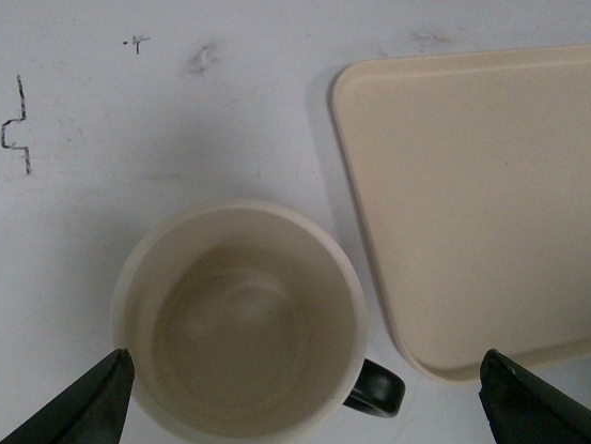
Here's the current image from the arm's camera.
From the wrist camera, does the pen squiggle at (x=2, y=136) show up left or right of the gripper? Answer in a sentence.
That's left.
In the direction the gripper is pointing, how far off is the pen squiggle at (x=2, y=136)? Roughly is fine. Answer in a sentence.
It's 18 centimetres.
